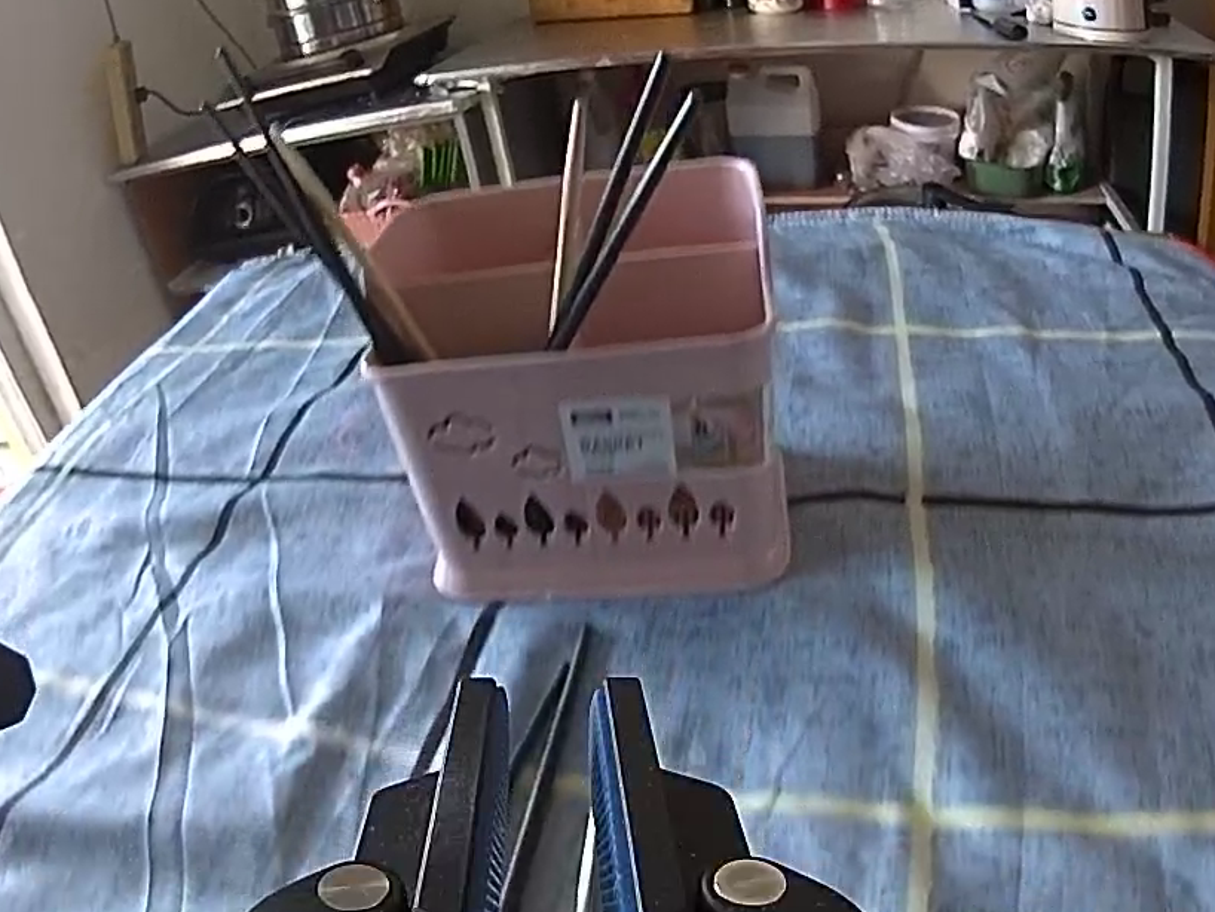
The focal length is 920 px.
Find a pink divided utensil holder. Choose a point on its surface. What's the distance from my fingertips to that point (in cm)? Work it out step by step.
Where the fingertips would meet: pixel (549, 730), depth: about 12.9 cm
Pink divided utensil holder: pixel (617, 464), depth: about 32.9 cm
Ahead = object depth - fingertip depth = 32.9 - 12.9 = 20.0 cm
Right of the fingertips: about 2.6 cm
Down from the fingertips: about -4.2 cm
Total distance = sqrt(ahead^2 + right^2 + down^2) = sqrt(20.0^2 + 2.6^2 + (-4.2)^2) = 20.6 cm
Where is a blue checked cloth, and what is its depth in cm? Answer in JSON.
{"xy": [1086, 658], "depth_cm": 27.5}
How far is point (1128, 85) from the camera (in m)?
1.213
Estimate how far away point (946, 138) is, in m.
1.385
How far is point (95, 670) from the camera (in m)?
0.378
